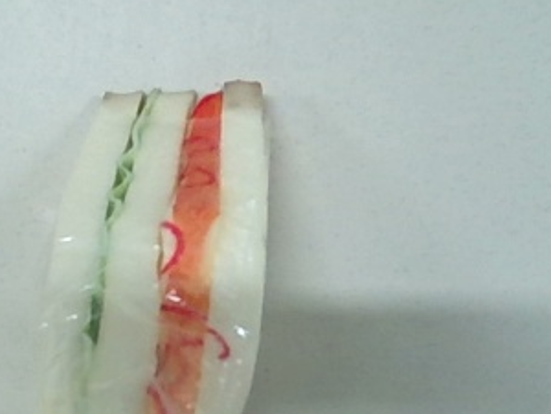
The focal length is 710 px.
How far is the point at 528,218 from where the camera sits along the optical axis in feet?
0.731

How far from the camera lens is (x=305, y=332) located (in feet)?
0.714

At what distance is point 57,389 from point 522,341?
148mm

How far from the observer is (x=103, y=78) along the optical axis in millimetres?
210

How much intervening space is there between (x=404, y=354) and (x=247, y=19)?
110 millimetres

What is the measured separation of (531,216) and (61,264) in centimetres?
14.3

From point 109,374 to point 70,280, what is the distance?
23 mm

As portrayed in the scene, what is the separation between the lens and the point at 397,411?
22.1cm

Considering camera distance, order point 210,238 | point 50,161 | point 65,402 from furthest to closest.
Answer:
point 50,161 → point 210,238 → point 65,402

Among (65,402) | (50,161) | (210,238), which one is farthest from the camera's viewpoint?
(50,161)

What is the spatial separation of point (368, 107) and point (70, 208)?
0.318 feet

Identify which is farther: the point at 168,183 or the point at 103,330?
the point at 168,183

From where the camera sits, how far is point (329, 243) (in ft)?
0.714

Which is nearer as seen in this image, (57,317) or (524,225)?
(57,317)

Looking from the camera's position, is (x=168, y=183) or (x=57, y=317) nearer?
(x=57, y=317)

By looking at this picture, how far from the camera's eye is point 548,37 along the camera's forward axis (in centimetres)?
22.2

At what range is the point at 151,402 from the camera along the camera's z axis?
0.132 m

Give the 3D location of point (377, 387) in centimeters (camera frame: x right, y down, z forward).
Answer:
(3.1, 5.5, 22.0)

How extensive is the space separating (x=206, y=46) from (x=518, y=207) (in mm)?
104

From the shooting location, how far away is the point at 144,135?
0.620 ft

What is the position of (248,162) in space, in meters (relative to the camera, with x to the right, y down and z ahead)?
(-0.007, -0.011, 0.179)

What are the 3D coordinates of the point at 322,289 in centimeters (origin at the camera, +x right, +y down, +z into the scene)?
(1.4, 2.5, 21.8)

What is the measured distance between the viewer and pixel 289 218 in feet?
0.709
